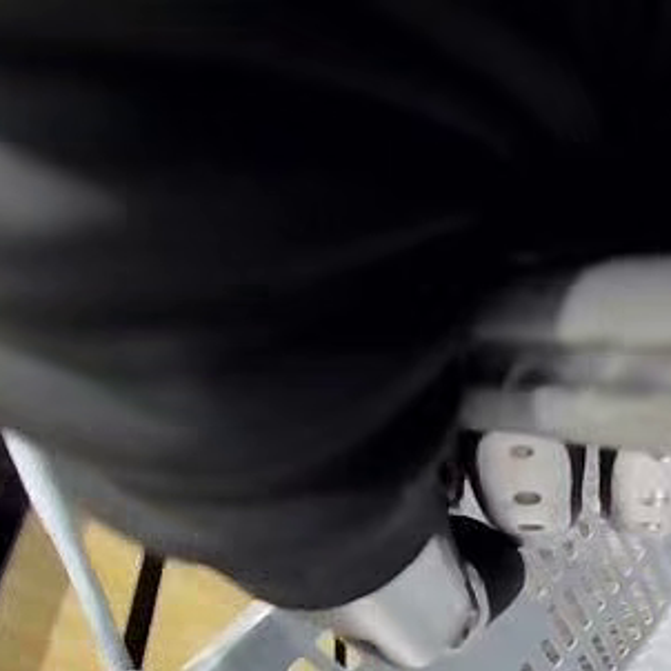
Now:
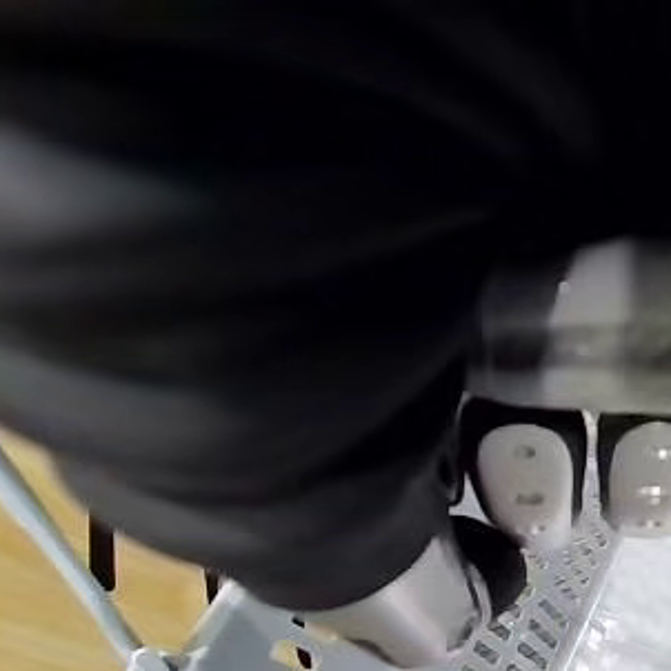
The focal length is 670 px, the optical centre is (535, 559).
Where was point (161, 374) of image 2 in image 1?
on the gripper
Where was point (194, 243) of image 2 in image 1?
on the gripper
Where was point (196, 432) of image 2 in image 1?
on the gripper
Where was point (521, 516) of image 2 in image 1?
on the gripper
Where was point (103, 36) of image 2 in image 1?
on the gripper
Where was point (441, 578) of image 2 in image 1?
on the gripper
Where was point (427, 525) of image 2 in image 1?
on the gripper
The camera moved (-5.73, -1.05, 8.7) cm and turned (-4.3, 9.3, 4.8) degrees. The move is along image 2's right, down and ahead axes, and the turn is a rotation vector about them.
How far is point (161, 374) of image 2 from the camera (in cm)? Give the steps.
Same point in image 1: it moves with the camera, so can't triangulate
Depth ~ 5.2 cm
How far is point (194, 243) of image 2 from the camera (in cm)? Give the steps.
Same point in image 1: it moves with the camera, so can't triangulate
Depth ~ 4.6 cm
